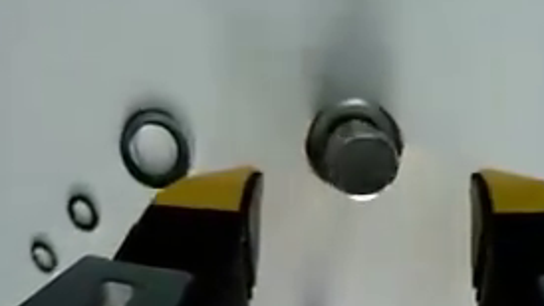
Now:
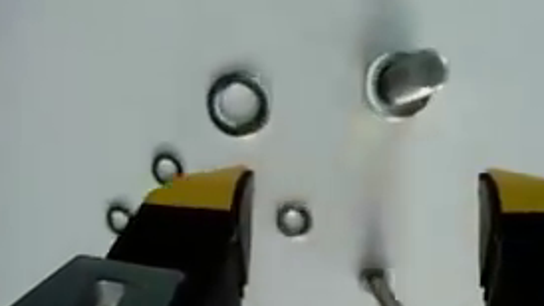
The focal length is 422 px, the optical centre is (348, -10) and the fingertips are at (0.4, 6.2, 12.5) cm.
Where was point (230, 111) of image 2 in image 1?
[145, 156]
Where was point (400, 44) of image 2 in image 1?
[383, 52]
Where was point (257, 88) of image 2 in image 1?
[174, 129]
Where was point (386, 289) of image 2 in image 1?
out of view
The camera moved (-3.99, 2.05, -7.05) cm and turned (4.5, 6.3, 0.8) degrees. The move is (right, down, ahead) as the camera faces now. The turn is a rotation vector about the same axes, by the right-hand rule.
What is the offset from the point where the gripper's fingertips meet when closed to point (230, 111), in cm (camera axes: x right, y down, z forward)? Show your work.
Match in image 1: (145, 156)
Lens distortion: too large to triangulate
Depth by eye ≈ 21.8 cm
Right of the camera ≈ -6.5 cm
Down from the camera ≈ 6.6 cm
From the fingertips = (right, down, depth) − fingertips = (-6.5, 6.6, 21.8) − (0.4, 6.2, 12.5) = (-6.9, 0.4, 9.3) cm
If I closed now, would that point be between the fingertips? no
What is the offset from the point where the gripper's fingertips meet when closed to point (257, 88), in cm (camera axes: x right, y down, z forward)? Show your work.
Match in image 1: (174, 129)
Lens distortion: large, but it mostly cancels out here
Without the rotation = (174, 129) rotated by (-4.5, -6.3, -0.8) degrees = (113, 179)
Shift in x = 113 − 257 = -144 px
Pixels from centre = 113 − 348 = -235 px
Depth = (focal length × move right − pixels from centre × move ahead) ÷ shift = (422 × (-3.99) − (-235) × (-7.05)) ÷ (-144) = (-1683.78 − 1656.75) ÷ (-144) = -3340.53 ÷ (-144) = 23.2 cm
Right of the camera ≈ -5.2 cm
Down from the camera ≈ 5.6 cm
From the fingertips = (right, down, depth) − fingertips = (-5.2, 5.6, 23.2) − (0.4, 6.2, 12.5) = (-5.6, -0.6, 10.7) cm
If I closed now, would that point be between the fingertips? no
